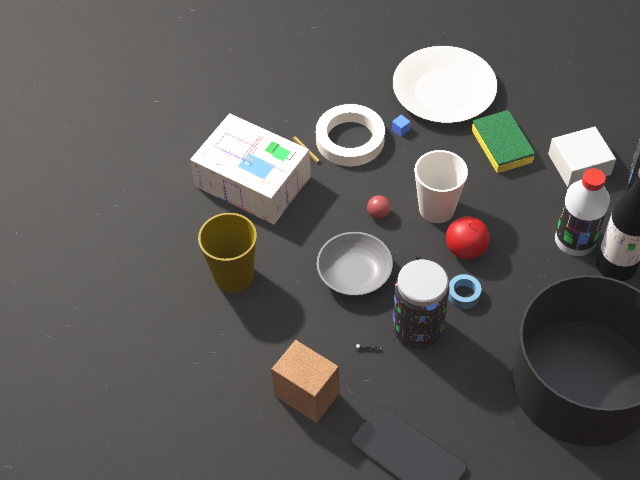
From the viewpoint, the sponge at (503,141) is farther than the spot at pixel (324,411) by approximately twenty-four centimetres.
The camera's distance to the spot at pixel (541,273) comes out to one hundred fifty-seven centimetres.
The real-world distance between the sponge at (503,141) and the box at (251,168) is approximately forty centimetres.
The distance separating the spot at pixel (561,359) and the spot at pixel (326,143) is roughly fifty centimetres.
